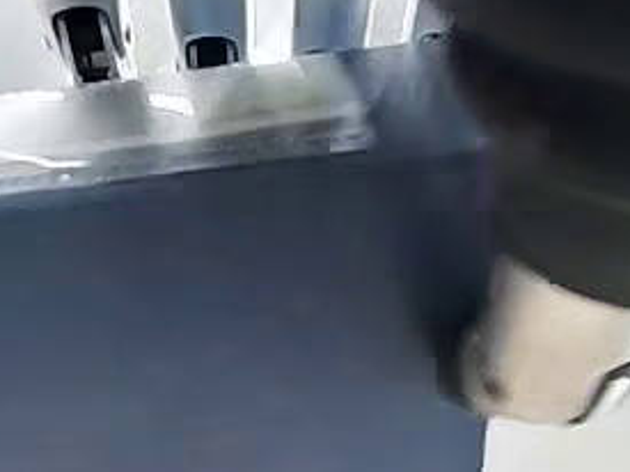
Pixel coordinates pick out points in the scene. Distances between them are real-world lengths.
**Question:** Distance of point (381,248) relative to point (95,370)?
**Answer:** 4.9 centimeters

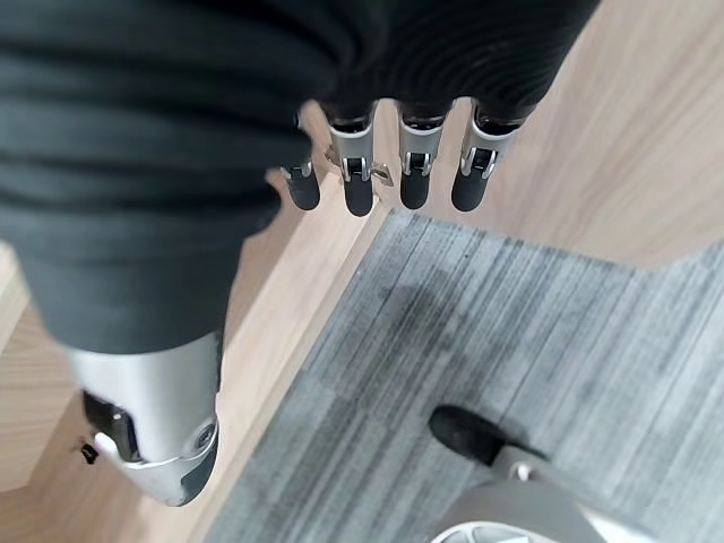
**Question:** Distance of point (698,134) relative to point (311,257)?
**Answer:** 49.1 centimeters

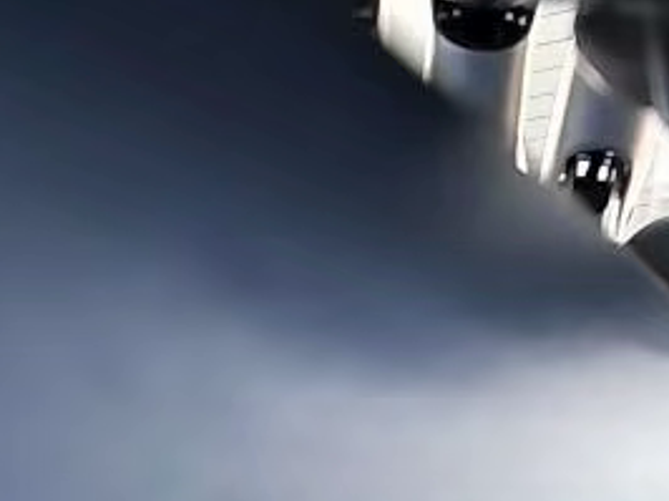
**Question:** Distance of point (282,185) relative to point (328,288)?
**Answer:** 1.1 centimeters

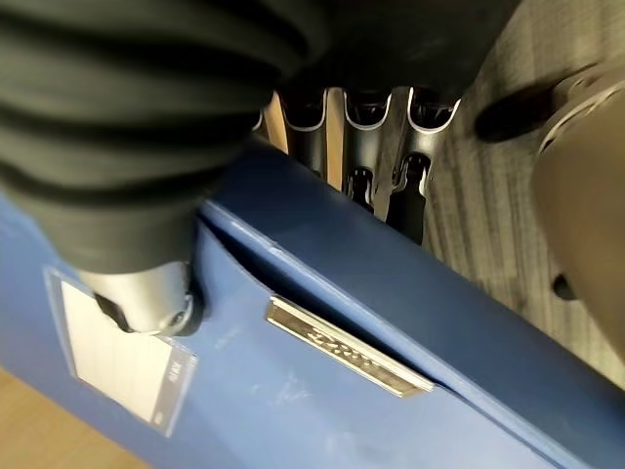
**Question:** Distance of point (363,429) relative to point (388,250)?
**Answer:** 5.3 centimeters

